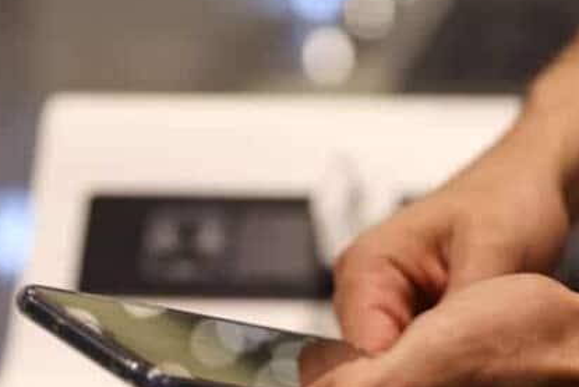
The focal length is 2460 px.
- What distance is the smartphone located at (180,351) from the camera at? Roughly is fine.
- Around 32 in
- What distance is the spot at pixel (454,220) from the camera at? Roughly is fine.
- Around 38 in
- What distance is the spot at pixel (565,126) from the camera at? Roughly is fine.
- Around 40 in
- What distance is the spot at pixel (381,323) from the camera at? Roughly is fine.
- Around 36 in
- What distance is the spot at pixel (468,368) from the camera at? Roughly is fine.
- Around 31 in
